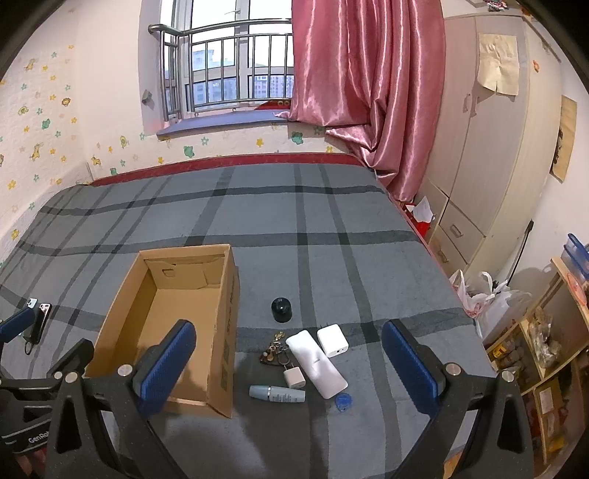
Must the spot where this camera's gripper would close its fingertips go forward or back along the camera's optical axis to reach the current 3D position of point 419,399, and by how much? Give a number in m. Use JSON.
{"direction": "back", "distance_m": 0.065}

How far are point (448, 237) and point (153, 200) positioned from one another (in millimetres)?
1531

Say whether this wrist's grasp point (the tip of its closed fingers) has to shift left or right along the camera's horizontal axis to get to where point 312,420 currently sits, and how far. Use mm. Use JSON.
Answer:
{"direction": "right", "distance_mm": 33}

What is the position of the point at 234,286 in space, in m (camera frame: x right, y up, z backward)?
(-0.108, -0.058, -0.428)

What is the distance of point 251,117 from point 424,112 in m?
1.07

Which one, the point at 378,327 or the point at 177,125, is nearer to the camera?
the point at 378,327

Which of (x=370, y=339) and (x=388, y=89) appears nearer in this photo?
(x=370, y=339)

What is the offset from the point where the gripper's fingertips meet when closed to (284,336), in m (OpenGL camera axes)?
(-0.012, -0.111, -0.271)

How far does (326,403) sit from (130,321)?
386 mm

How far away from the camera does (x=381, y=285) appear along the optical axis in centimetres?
48.2

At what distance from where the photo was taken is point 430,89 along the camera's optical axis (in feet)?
2.81

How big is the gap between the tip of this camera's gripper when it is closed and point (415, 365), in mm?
75

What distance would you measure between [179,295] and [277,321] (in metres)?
0.23

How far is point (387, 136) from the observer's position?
41.04 inches

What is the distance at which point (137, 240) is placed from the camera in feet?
2.05

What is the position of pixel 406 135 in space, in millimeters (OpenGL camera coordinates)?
(695, 718, -1086)

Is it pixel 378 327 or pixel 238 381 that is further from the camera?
pixel 378 327

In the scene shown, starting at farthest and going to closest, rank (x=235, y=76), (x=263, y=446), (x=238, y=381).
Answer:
(x=235, y=76)
(x=238, y=381)
(x=263, y=446)

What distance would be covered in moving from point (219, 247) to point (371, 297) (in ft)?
1.08

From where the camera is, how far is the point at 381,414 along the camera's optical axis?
0.898ft

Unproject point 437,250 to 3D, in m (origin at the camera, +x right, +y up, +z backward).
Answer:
(0.922, 0.034, -1.202)

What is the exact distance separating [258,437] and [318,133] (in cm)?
142.3

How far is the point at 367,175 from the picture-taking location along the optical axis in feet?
3.04

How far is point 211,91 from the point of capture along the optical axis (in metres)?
1.46

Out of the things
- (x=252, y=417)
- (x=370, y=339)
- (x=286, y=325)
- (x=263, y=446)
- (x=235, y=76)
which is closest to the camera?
(x=263, y=446)

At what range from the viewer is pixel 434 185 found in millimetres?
1178

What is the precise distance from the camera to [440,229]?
1.17 metres
